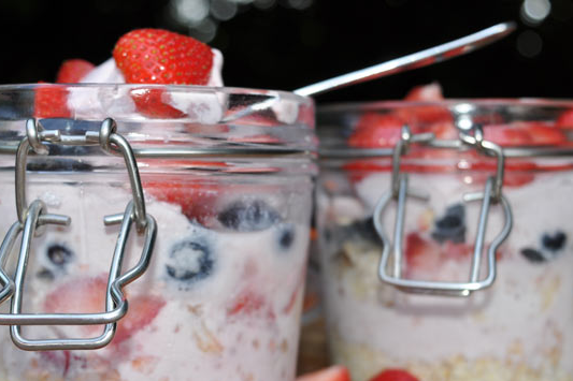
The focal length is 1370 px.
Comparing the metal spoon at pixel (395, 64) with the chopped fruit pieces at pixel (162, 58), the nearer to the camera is the chopped fruit pieces.
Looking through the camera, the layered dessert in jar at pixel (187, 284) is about 34.9 centimetres away.
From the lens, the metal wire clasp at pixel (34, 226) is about 34.0 centimetres away.
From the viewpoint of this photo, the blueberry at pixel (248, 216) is 35.6 centimetres away.
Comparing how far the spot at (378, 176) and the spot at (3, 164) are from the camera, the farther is the spot at (378, 176).
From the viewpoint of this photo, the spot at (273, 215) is 36.2 centimetres away.
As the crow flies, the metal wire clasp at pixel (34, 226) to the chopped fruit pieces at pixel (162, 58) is 5.5 centimetres.
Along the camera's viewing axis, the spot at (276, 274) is 36.6 centimetres out.
